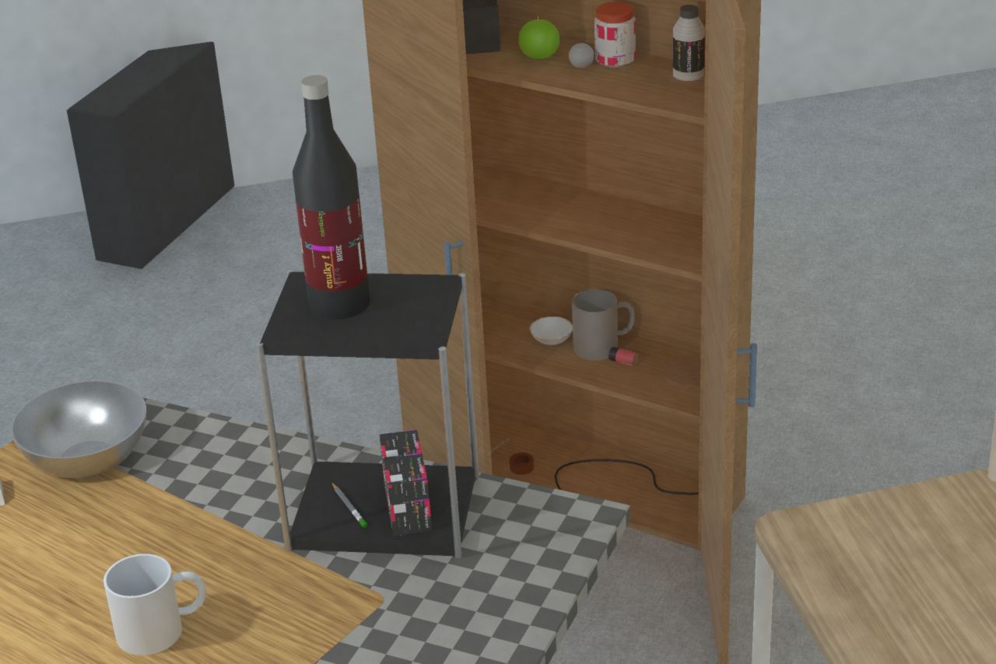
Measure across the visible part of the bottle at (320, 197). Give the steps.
Physical size ≈ 7.4 cm
Edges: (296, 200), (358, 194)
Size in pixels = √((358 - 296)² + (200 - 194)²) = 62 px
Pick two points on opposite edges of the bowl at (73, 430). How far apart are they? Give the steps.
Physical size ≈ 18.0 cm
Edges: (15, 444), (145, 415)
Size in pixels = √((145 - 15)² + (444 - 415)²) = 133 px
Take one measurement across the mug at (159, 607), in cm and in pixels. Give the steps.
Physical size ≈ 11.5 cm
Edges: (148, 554), (168, 647)
Size in pixels = √((168 - 148)² + (647 - 554)²) = 95 px
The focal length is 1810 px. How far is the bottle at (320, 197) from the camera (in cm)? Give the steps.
Depth = focal length × physical size / size in pixels = 1810 × 7.4 / 62 = 216.0 cm
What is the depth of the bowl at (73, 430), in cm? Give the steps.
Depth = focal length × physical size / size in pixels = 1810 × 18.0 / 133 = 245.0 cm
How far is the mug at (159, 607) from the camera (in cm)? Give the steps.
Depth = focal length × physical size / size in pixels = 1810 × 11.5 / 95 = 219.1 cm
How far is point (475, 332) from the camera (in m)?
3.198
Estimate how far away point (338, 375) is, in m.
3.953
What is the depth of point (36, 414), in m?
2.538
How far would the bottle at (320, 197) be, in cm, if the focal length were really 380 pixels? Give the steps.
Depth = focal length × physical size / size in pixels = 380 × 7.4 / 62 = 45.4 cm
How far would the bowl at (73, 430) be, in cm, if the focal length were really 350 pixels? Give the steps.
Depth = focal length × physical size / size in pixels = 350 × 18.0 / 133 = 47.4 cm
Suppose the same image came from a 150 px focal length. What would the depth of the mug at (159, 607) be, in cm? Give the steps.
Depth = focal length × physical size / size in pixels = 150 × 11.5 / 95 = 18.2 cm
